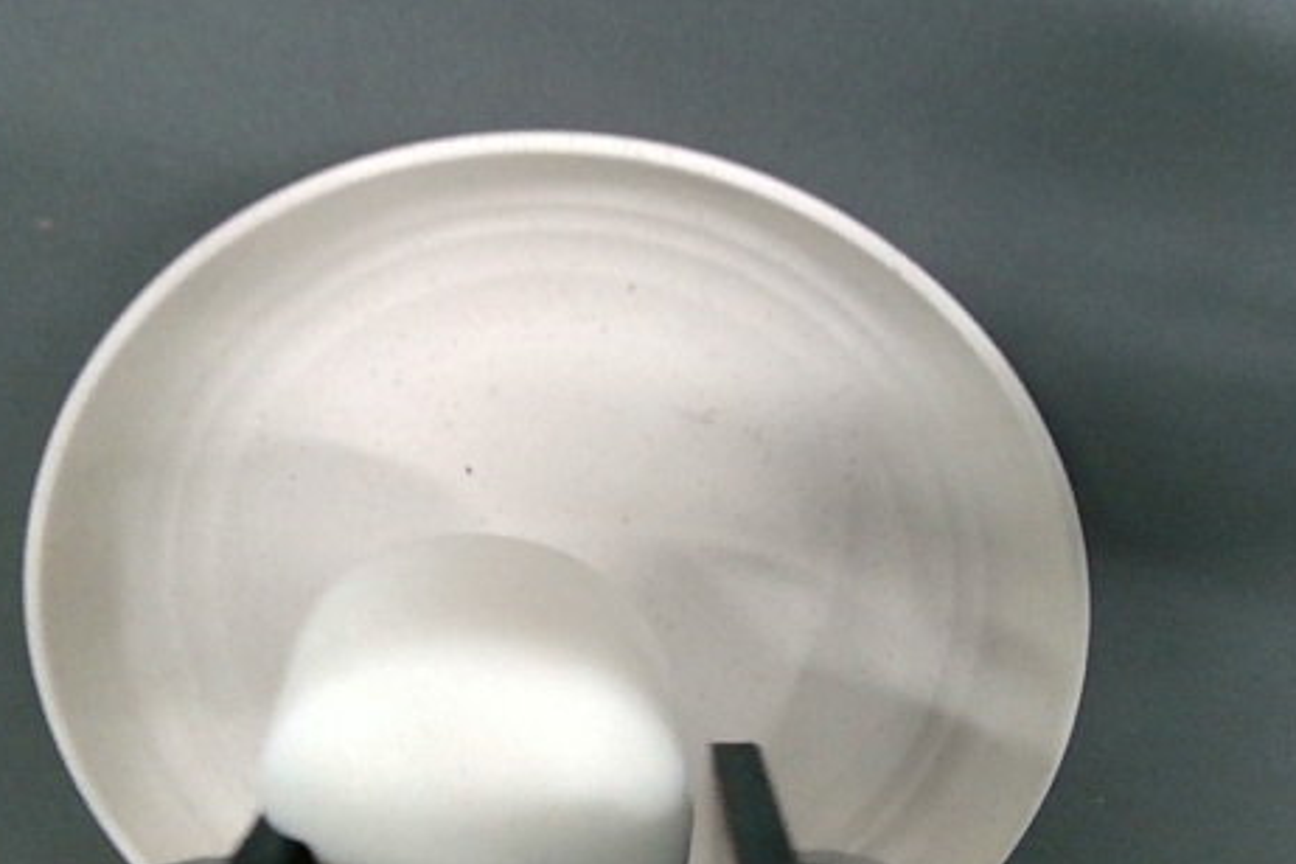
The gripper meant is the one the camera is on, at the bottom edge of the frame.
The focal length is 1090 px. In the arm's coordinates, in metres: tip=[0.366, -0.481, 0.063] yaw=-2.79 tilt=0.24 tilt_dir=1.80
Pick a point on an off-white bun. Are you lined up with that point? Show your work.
Off-white bun: pixel (483, 750)
Going straight down, the gripper lands at: (532, 846)
Error right in the image ≈ -0.002 m
Error up in the image ≈ 0.034 m
Image right, in the arm's axes = (cos(yaw), sin(yaw)) = (cos(-2.79), sin(-2.79)) = (-0.939, -0.344)
Image up, in the arm's axes = (-sin(yaw), cos(yaw)) = (0.344, -0.939)
Move = error right × image right + error up × image up = -0.002 × (-0.939, -0.344) + 0.034 × (0.344, -0.939) = (0.014, -0.031) m
Target = tip + move = (0.366, -0.481) + (0.014, -0.031) = (0.380, -0.512) m
Distance to move = √(0.014² + (-0.031)²) = 0.034 m
Lined up (within 0.02 m)? 0.034 ≥ 0.02, so no
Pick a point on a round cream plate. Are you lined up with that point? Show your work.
Round cream plate: pixel (817, 455)
Going straight down, the gripper lands at: (532, 846)
Error right in the image ≈ 0.052 m
Error up in the image ≈ 0.038 m
Image right, in the arm's axes = (cos(yaw), sin(yaw)) = (cos(-2.79), sin(-2.79)) = (-0.939, -0.344)
Image up, in the arm's axes = (-sin(yaw), cos(yaw)) = (0.344, -0.939)
Move = error right × image right + error up × image up = 0.052 × (-0.939, -0.344) + 0.038 × (0.344, -0.939) = (-0.036, -0.054) m
Target = tip + move = (0.366, -0.481) + (-0.036, -0.054) = (0.330, -0.535) m
Distance to move = √((-0.036)² + (-0.054)²) = 0.065 m
Lined up (within 0.02 m)? 0.065 ≥ 0.02, so no
